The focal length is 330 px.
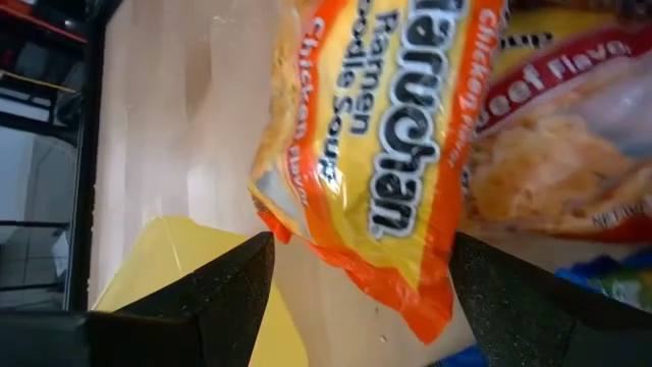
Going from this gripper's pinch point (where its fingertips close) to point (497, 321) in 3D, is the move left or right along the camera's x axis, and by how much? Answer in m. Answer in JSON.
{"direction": "right", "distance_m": 0.031}

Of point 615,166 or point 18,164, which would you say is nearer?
point 615,166

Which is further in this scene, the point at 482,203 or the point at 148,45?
the point at 148,45

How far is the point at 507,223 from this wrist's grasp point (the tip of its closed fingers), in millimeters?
52

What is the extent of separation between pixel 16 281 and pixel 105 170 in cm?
354.0

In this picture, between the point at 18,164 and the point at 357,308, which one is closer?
the point at 357,308

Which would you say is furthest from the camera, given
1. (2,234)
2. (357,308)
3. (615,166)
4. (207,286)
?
(2,234)

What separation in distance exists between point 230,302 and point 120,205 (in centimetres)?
41.1

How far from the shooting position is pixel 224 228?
0.270 metres

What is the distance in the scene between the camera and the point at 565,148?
102 millimetres

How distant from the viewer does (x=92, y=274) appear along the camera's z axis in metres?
0.428

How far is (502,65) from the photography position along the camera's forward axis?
0.393 ft

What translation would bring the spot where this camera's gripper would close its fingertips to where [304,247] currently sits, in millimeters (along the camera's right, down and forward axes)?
(-26, 20, 105)

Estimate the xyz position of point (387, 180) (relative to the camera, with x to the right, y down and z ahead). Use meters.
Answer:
(0.016, -0.002, 0.091)

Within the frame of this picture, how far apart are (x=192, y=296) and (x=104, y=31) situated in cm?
69.0

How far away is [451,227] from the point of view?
0.088m

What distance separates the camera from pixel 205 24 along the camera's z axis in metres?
0.347

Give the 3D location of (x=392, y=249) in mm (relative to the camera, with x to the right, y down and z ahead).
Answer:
(18, 18, 94)

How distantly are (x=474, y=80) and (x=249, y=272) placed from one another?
0.241 ft

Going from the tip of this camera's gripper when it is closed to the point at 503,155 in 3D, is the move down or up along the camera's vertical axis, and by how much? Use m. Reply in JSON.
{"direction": "up", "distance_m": 0.030}

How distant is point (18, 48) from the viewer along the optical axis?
7.446ft

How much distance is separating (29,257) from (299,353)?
394.1 centimetres

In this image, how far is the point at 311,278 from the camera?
206 mm

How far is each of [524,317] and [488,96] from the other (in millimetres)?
82

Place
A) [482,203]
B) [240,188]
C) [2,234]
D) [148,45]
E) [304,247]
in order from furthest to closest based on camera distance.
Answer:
[2,234]
[148,45]
[240,188]
[304,247]
[482,203]

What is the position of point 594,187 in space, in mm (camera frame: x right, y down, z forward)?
(80, 0, 98)

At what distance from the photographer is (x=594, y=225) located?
100mm
